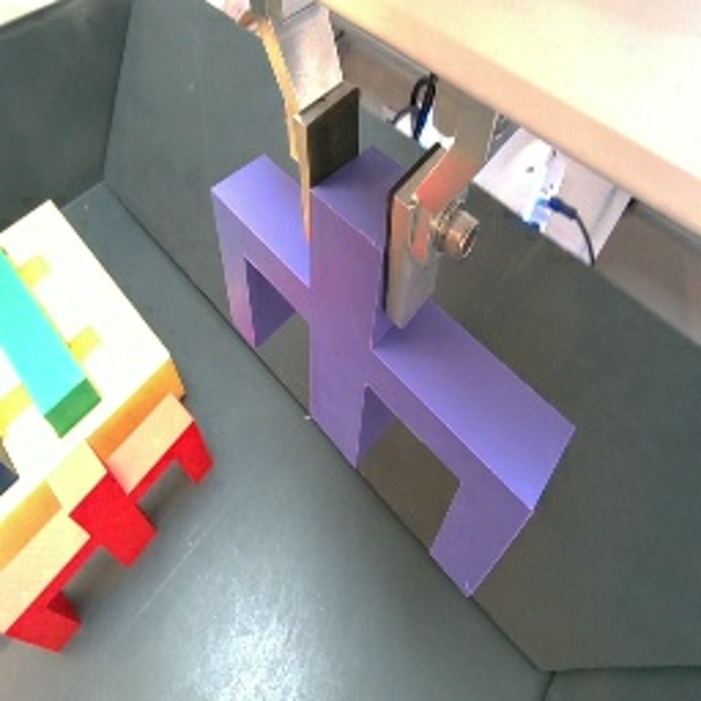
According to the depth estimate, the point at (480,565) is 158 millimetres from the camera.
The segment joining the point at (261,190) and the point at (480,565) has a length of 144 millimetres.
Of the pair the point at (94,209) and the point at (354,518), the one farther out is the point at (94,209).
